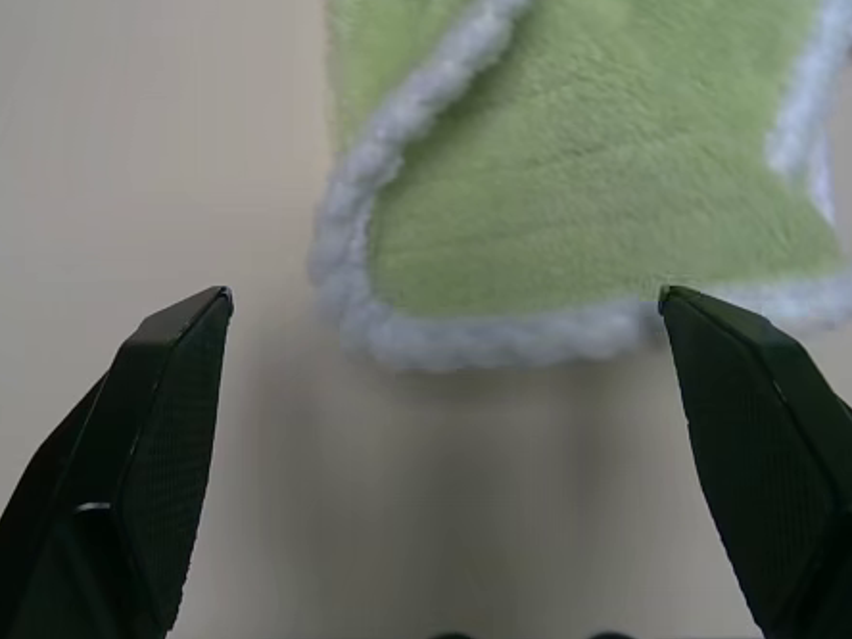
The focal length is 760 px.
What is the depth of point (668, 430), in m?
0.217
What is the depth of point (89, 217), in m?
0.203
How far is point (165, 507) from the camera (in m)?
0.097
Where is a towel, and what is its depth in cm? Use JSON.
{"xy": [599, 12], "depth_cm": 17.0}
